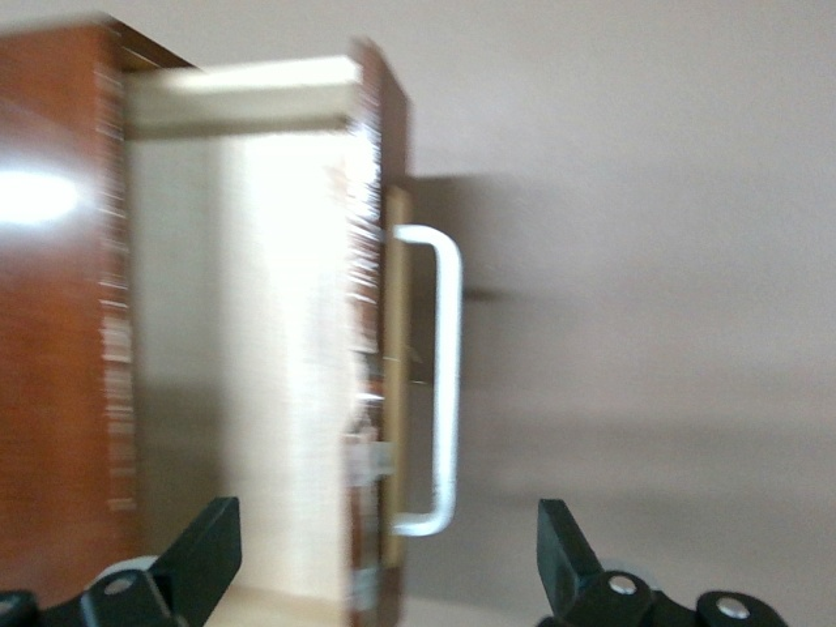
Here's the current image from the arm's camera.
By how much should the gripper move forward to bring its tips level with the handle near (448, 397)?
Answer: 10.2 cm more.
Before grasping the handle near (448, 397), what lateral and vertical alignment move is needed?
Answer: Move 2.4 cm right and 1.2 cm up.
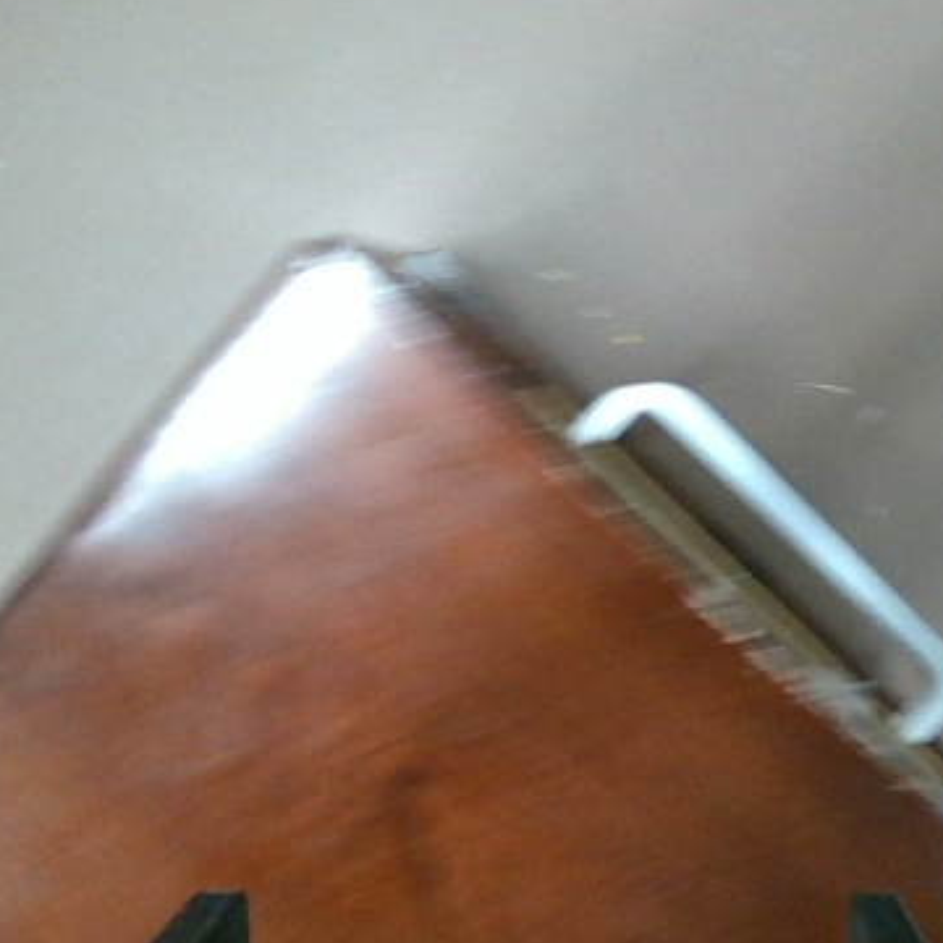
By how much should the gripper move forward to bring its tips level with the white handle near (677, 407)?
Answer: 17.3 cm more.
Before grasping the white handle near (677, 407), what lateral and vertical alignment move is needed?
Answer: Move 3.1 cm right and 8.9 cm up.
